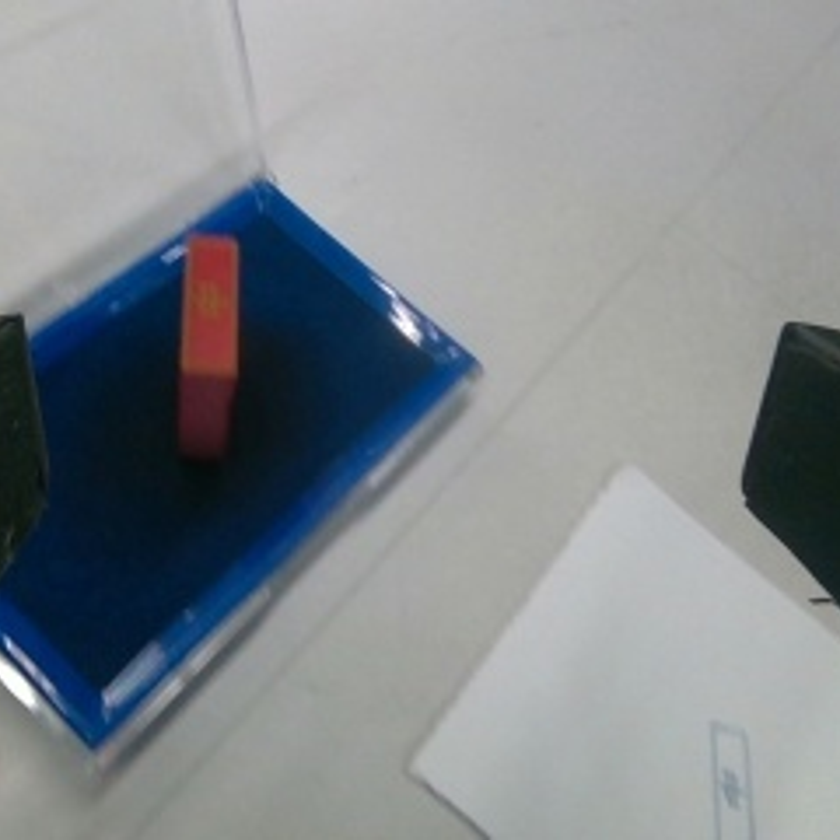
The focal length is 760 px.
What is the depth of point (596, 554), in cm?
20.6
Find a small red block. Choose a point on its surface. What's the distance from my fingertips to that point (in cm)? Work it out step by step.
Where the fingertips would meet: at (376, 387), depth ≈ 10.8 cm
Small red block: at (211, 271), depth ≈ 15.2 cm
Forward = object depth − fingertip depth = 15.2 − 10.8 = 4.4 cm
Right of the fingertips ≈ -3.1 cm
Down from the fingertips ≈ -2.5 cm
Total distance = √(forward² + right² + down²) = √(4.4² + (-3.1)² + (-2.5)²) = 5.9 cm
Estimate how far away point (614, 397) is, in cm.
23.1
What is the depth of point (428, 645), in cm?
18.6
